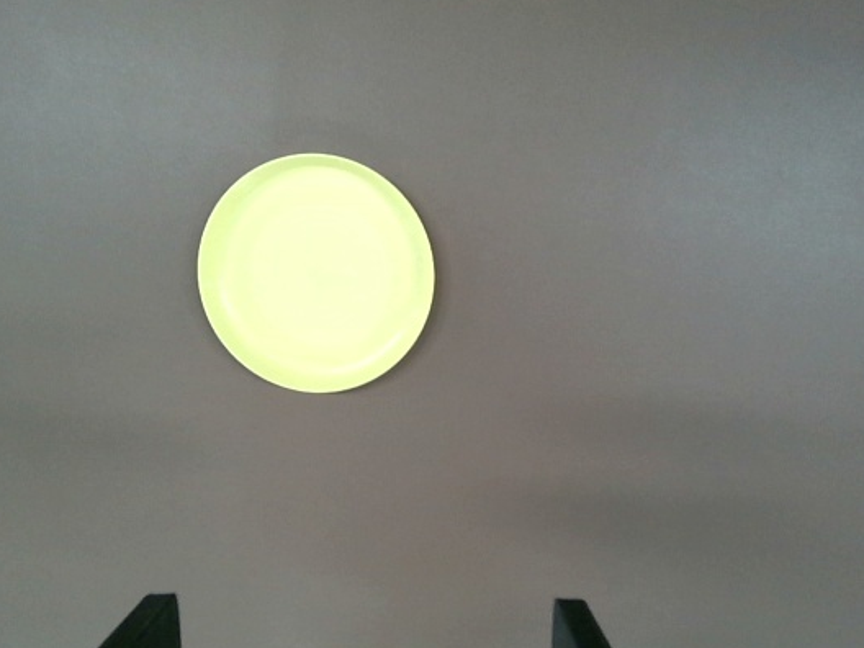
What's the lateral misalignment of the yellow plate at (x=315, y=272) relative to the jaws (meters)? Round it. Leave out the unit. Positive means right. -0.07
how much up/down does the arm need to go, in the gripper frame, to face the yellow plate straight on
Use meters. Round it. Leave out the unit. Count up as positive. +0.11
What advance is still needed to bring the fingertips level with the yellow plate (meters)? Round it. Leave out the unit. 0.36
